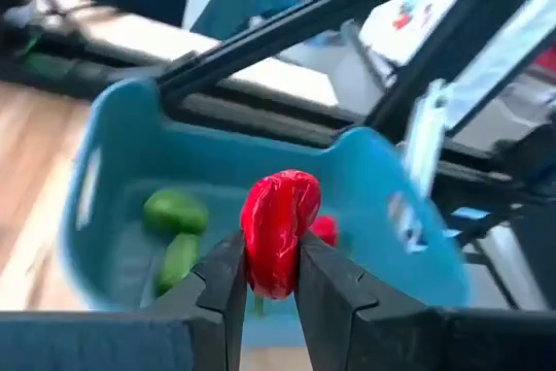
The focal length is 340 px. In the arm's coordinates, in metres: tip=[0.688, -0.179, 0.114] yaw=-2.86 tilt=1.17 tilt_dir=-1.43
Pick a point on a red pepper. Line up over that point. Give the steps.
Red pepper: at (277, 231)
Going straight down, the gripper lands at: (271, 247)
Gap right in the picture ≈ -0.005 m
Gap up in the picture ≈ -0.008 m, after correcting for the viewing angle (in raw pixels, the point is above the landing spot)
Picture right, in the arm's axes = (cos(yaw), sin(yaw)) = (cos(-2.86), sin(-2.86)) = (-0.961, -0.278)
Picture up, in the arm's axes = (-sin(yaw), cos(yaw)) = (0.278, -0.961)
Move = gap right * picture right + gap up * picture up = -0.005 * (-0.961, -0.278) + (-0.008) * (0.278, -0.961) = (0.003, 0.009) m
Goal = tip + move = (0.688, -0.179) + (0.003, 0.009) = (0.691, -0.170) m
Length of the move = sqrt(0.003^2 + 0.009^2) = 0.009 m
Lined up before moving (within 0.02 m)? 0.009 < 0.02, so yes
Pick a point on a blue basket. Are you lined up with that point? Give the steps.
Blue basket: at (132, 155)
Going straight down, the gripper lands at: (271, 247)
Gap right in the picture ≈ -0.064 m
Gap up in the picture ≈ 0.108 m
Picture right, in the arm's axes = (cos(yaw), sin(yaw)) = (cos(-2.86), sin(-2.86)) = (-0.961, -0.278)
Picture up, in the arm's axes = (-sin(yaw), cos(yaw)) = (0.278, -0.961)
Move = gap right * picture right + gap up * picture up = -0.064 * (-0.961, -0.278) + 0.108 * (0.278, -0.961) = (0.092, -0.086) m
Goal = tip + move = (0.688, -0.179) + (0.092, -0.086) = (0.780, -0.265) m
Length of the move = sqrt(0.092^2 + (-0.086)^2) = 0.126 m
Lined up (within 0.02 m)? 0.126 >= 0.02, so no
